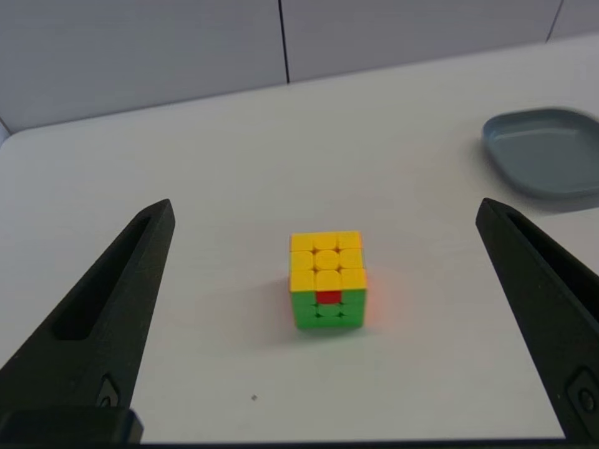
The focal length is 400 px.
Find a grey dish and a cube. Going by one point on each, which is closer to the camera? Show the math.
Grey dish: pixel (561, 158), depth ≈ 43.4 cm
Cube: pixel (326, 253), depth ≈ 30.8 cm
Comparison: 30.8 < 43.4
Closer to the camera: cube
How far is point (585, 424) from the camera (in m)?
0.075
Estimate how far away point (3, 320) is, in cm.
36.2
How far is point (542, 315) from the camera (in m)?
0.088
